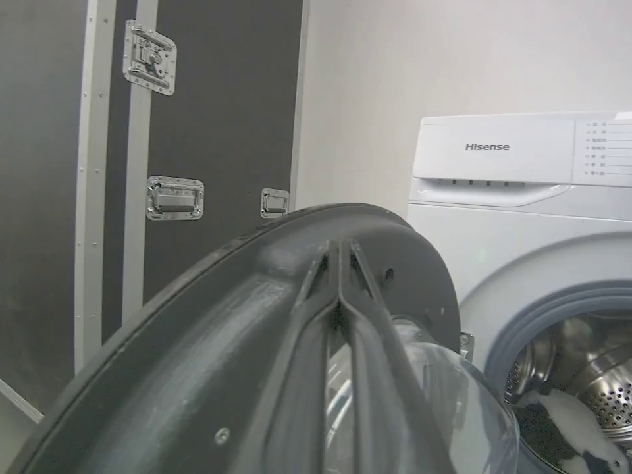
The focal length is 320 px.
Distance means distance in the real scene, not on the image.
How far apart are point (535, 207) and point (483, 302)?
0.150 metres

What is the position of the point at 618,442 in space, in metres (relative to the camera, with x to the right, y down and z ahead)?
(0.584, 0.401, 0.557)

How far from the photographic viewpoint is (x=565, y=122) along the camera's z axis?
0.385 metres

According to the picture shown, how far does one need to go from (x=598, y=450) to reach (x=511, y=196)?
0.498 meters

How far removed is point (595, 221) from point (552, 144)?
0.371 ft

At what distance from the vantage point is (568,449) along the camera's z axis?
53.3 cm

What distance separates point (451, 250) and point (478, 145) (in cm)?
15.8

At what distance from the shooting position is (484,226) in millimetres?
441

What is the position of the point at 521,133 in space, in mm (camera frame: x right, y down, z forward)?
(282, -142, 414)

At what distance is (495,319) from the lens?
441mm

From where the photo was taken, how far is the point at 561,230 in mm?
388

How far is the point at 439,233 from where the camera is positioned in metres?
0.476

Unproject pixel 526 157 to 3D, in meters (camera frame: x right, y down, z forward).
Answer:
(0.286, -0.108, 0.410)

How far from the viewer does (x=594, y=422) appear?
0.550m

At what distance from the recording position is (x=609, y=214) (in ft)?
1.177

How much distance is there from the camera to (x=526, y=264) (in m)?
0.419

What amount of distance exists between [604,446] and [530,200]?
495mm
